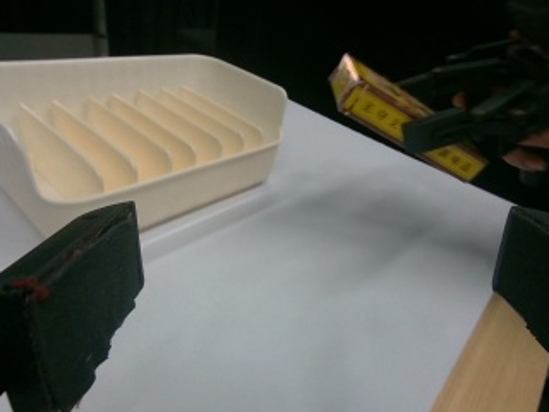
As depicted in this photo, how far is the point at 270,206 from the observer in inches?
14.05

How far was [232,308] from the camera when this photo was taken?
25.0cm

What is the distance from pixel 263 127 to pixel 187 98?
87mm

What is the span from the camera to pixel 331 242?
32.9 centimetres

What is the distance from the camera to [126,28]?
6.923 ft

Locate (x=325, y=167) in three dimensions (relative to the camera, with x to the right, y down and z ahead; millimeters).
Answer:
(61, -46, 449)

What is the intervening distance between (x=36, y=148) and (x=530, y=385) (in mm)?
397

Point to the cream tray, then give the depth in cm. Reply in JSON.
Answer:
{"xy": [179, 182], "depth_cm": 28.7}

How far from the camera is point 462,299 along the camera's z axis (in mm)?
297

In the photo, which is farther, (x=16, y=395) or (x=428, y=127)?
(x=428, y=127)

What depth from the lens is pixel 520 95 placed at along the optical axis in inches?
9.09

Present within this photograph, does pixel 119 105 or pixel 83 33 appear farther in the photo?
pixel 83 33

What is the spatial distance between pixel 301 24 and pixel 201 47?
1.766 ft

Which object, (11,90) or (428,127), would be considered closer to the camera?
(428,127)

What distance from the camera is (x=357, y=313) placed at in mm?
266

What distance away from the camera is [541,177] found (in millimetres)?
306

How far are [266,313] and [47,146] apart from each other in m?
0.207

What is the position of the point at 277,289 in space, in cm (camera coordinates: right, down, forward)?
(0.2, 6.0, 27.1)
